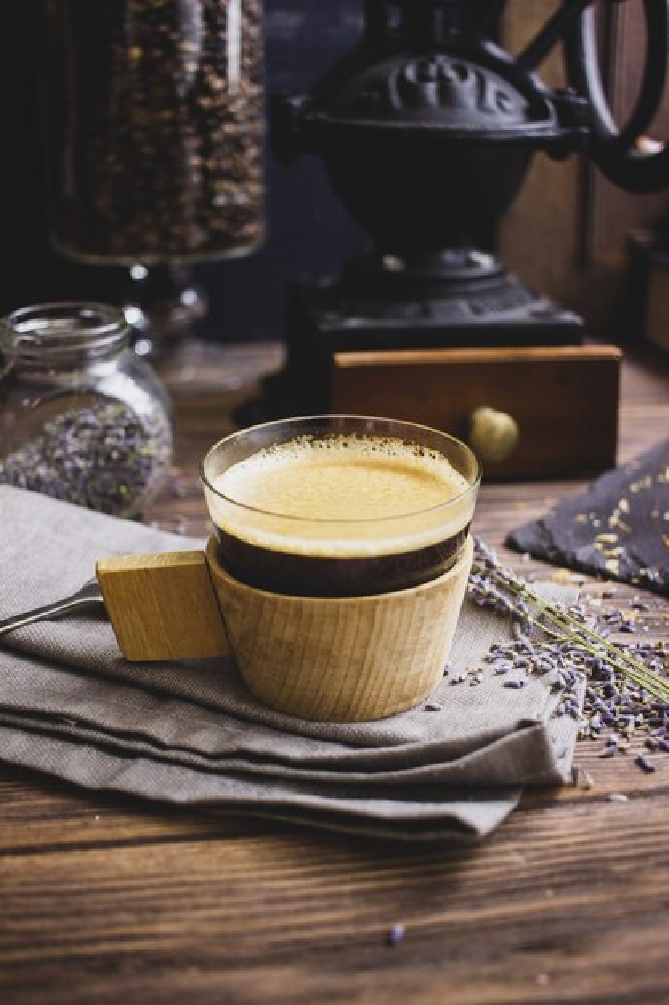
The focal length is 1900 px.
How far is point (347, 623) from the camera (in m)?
0.560
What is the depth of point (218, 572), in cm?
57.6
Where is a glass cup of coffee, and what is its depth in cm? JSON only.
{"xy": [339, 557], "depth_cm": 55.2}
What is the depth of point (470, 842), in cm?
54.7
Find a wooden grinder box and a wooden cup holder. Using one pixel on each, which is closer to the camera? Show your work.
Wooden grinder box: pixel (502, 384), depth ≈ 81.0 cm
Wooden cup holder: pixel (287, 631), depth ≈ 56.6 cm
Compare the depths: 56.6 < 81.0
Answer: wooden cup holder
